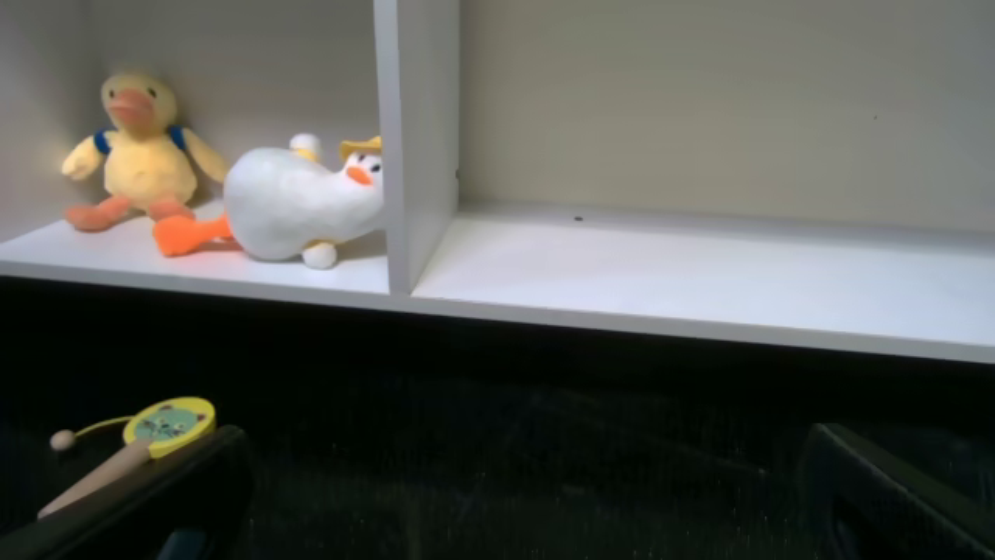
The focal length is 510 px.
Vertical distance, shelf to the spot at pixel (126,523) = 0.098 m
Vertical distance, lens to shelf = 0.159 m
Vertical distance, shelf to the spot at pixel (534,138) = 0.060 m
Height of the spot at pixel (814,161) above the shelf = 0.054 m
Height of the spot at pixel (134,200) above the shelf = 0.016 m
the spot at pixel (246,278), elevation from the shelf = 0.000 m
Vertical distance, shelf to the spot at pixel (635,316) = 0.000 m
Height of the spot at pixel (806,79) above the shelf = 0.121 m
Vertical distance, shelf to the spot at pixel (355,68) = 0.115 m
